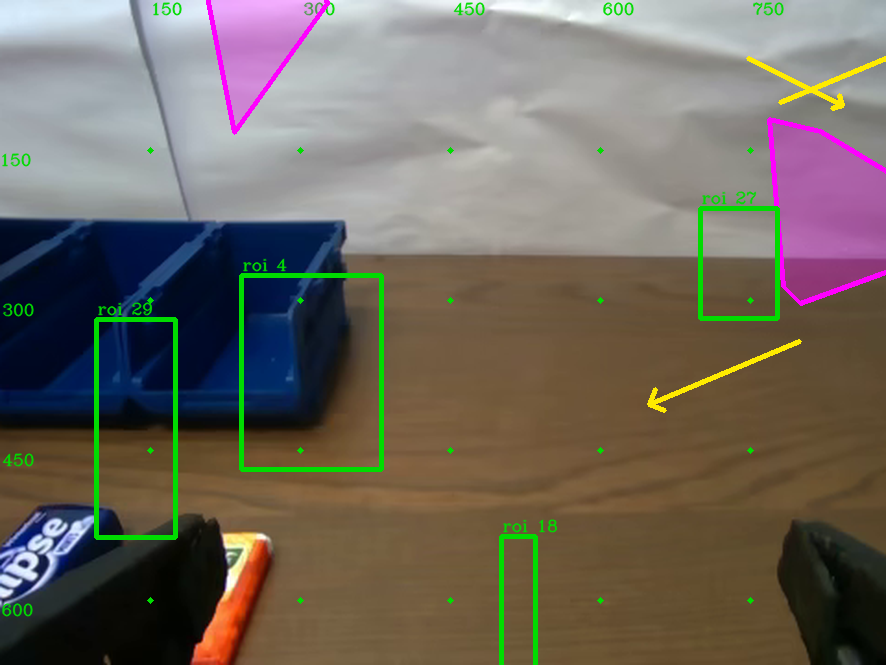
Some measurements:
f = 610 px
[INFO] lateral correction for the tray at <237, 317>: left
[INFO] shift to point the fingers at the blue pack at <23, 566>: left: 206 mm / down: 130 mm
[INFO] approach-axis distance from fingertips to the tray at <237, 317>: 344 mm
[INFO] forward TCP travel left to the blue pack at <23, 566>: 99 mm
